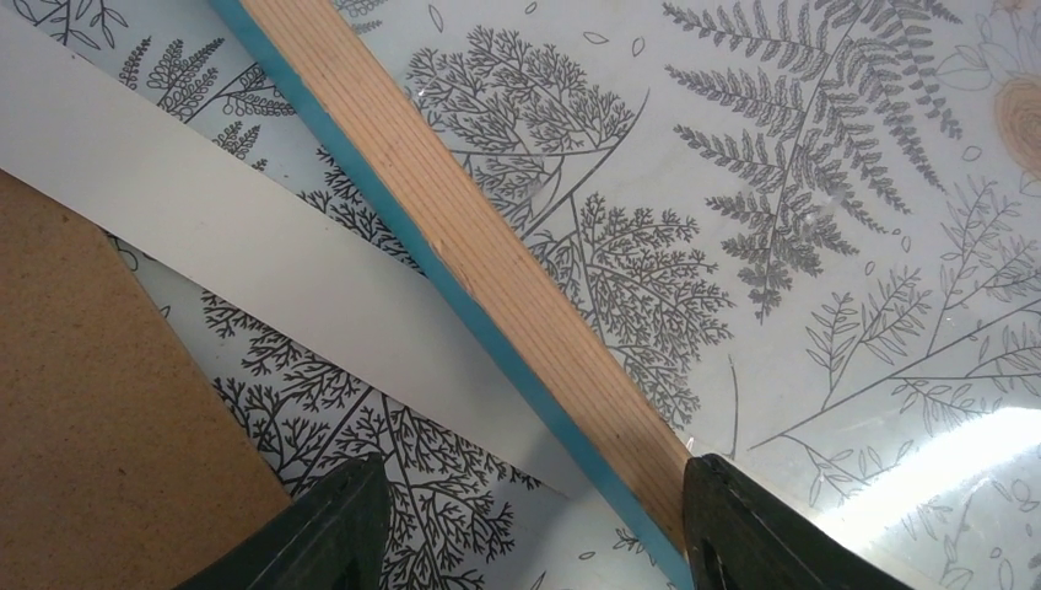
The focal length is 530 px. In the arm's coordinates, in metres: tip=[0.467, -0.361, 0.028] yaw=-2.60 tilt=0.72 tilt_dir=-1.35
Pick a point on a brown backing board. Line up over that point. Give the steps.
Brown backing board: at (483, 252)
Spot straight below the gripper: (512, 477)
Offset right in the picture ~ -0.009 m
Offset up in the picture ~ 0.044 m
Picture right, in the arm's axes = (cos(yaw), sin(yaw)) = (cos(-2.60), sin(-2.60)) = (-0.857, -0.516)
Picture up, in the arm's axes = (-sin(yaw), cos(yaw)) = (0.516, -0.857)
Move = offset right * picture right + offset up * picture up = -0.009 * (-0.857, -0.516) + 0.044 * (0.516, -0.857) = (0.030, -0.033) m
New position = tip + move = (0.467, -0.361) + (0.030, -0.033) = (0.497, -0.394) m
Distance to move = sqrt(0.030**2 + (-0.033)**2) = 0.045 m
Lined up to begin with (within 0.02 m)? 0.045 >= 0.02, so no
